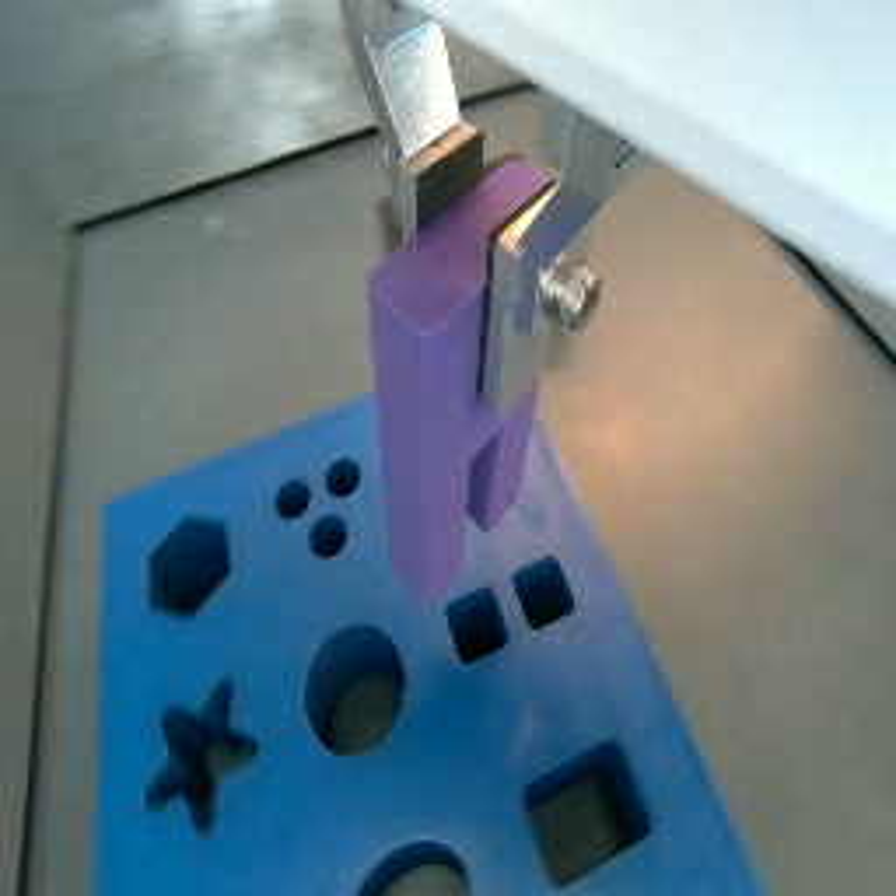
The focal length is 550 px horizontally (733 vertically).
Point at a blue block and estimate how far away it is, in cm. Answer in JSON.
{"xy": [537, 743], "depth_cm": 22.0}
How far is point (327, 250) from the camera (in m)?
0.447
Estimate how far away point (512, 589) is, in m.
0.251
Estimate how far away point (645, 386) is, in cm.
36.6
